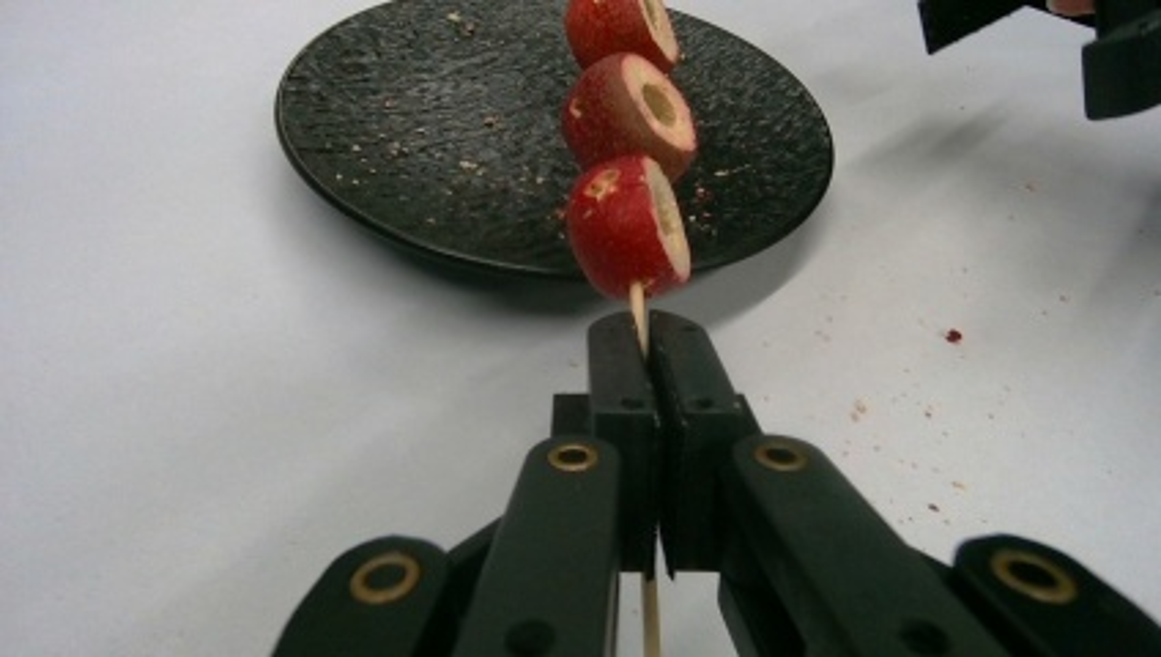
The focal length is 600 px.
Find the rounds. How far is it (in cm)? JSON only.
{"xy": [625, 225], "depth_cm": 9.5}
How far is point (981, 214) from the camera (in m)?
0.245
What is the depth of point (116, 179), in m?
0.205
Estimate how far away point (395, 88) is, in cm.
23.5
